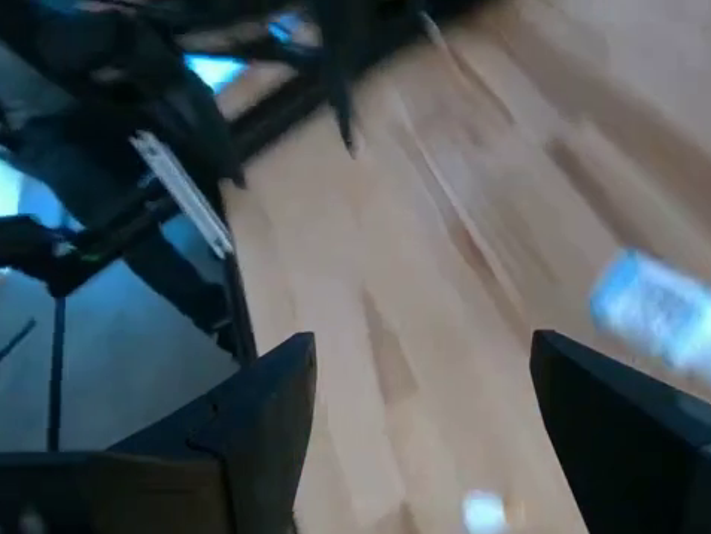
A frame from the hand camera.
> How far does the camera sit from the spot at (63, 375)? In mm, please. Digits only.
2055
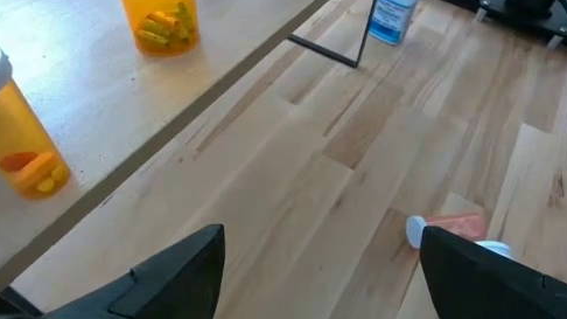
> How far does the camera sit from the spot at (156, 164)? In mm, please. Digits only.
356
